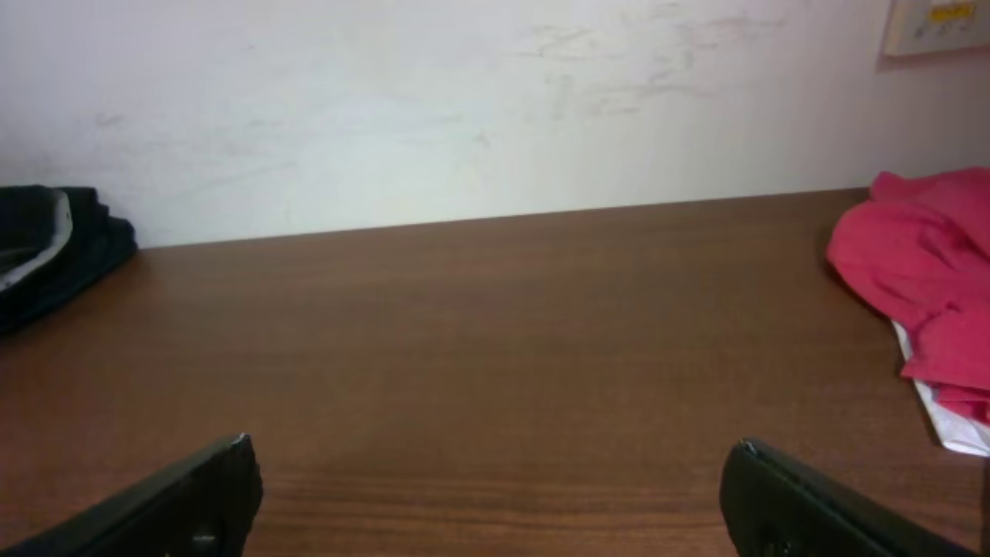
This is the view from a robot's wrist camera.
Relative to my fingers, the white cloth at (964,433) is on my right.
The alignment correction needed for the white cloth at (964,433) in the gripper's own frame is 261 mm to the right and 122 mm down.
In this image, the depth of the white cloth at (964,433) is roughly 275 mm.
